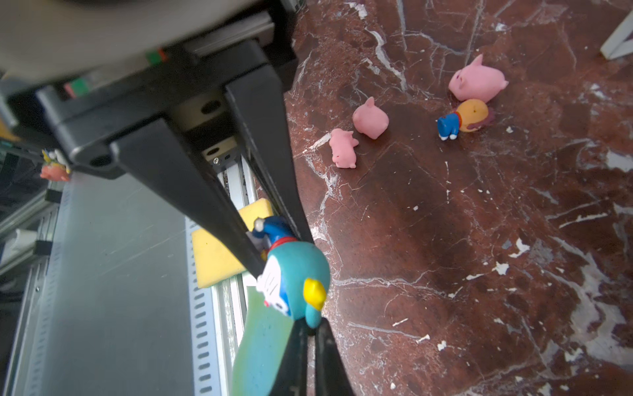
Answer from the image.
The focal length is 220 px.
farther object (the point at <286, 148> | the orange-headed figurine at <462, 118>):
The orange-headed figurine at <462, 118>.
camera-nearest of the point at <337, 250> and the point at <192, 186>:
The point at <192, 186>.
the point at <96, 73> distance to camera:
7 cm.
